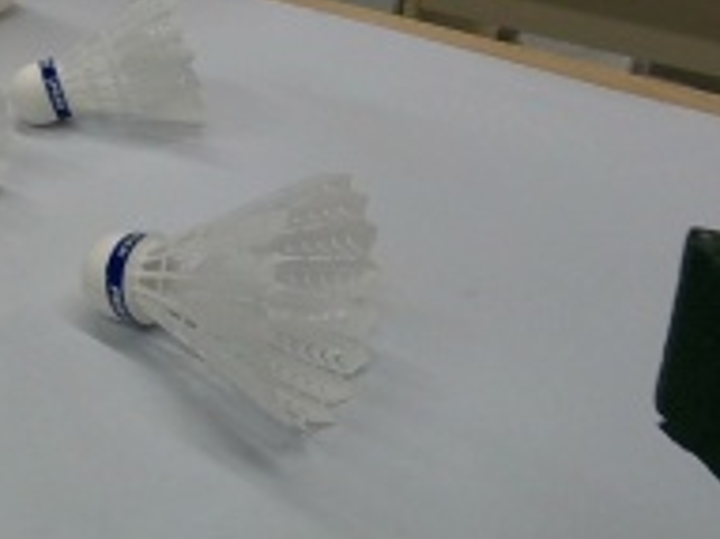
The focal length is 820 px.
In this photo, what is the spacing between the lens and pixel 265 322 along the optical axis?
0.609ft

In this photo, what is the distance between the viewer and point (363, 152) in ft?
1.134

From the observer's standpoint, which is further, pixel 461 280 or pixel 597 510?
pixel 461 280

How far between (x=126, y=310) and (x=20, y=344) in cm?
3.2

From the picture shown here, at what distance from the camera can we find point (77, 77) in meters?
0.317

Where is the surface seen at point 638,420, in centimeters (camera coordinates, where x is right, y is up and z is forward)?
(7.1, -3.9, 23.3)

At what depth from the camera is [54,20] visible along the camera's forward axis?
0.439 m

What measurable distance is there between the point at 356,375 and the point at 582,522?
2.56 inches

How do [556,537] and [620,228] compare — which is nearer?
[556,537]

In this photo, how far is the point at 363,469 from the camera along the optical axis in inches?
7.98

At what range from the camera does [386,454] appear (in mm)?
208

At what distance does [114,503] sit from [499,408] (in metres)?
0.103

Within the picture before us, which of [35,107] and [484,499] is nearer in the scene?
[484,499]

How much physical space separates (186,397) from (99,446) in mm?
27

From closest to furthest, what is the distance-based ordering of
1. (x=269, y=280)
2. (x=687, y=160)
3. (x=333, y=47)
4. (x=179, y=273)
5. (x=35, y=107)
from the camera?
(x=269, y=280) → (x=179, y=273) → (x=35, y=107) → (x=687, y=160) → (x=333, y=47)

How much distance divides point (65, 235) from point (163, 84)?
8.3 centimetres

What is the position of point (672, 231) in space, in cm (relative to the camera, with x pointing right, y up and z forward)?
(11.2, 1.5, 32.3)

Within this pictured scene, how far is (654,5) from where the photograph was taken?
1394 millimetres

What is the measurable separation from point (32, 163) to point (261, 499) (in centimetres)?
17.8

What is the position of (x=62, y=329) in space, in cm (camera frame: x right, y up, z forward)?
(-8.5, -1.8, 22.6)

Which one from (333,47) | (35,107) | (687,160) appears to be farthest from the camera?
(333,47)

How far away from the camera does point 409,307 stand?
0.260 meters

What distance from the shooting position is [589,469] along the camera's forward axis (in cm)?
21.5
